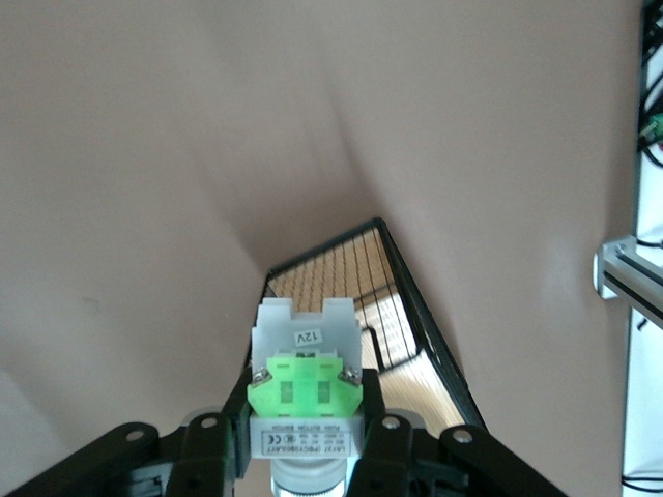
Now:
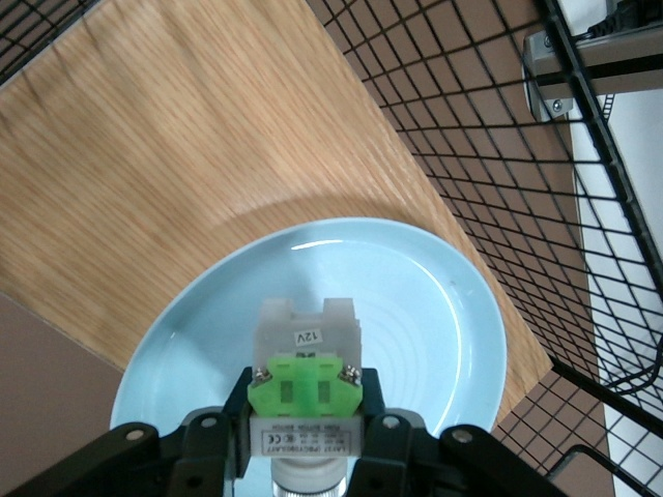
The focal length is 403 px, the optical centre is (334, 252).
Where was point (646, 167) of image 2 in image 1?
out of view
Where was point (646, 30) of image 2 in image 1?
out of view
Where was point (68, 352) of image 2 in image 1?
hidden
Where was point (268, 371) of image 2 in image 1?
moved
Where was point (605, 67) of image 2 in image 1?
[641, 298]
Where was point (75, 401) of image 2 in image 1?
hidden
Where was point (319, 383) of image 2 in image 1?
moved
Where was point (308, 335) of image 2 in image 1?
moved
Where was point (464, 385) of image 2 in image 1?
hidden
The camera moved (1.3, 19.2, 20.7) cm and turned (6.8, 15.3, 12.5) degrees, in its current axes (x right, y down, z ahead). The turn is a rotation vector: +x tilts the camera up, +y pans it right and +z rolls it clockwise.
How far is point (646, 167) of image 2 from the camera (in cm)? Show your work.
Same point in image 1: out of view, so can't triangulate
Depth by eye ≈ 46.9 cm
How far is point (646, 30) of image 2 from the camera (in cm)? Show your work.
Same point in image 1: out of view, so can't triangulate
Depth by eye ≈ 28.9 cm
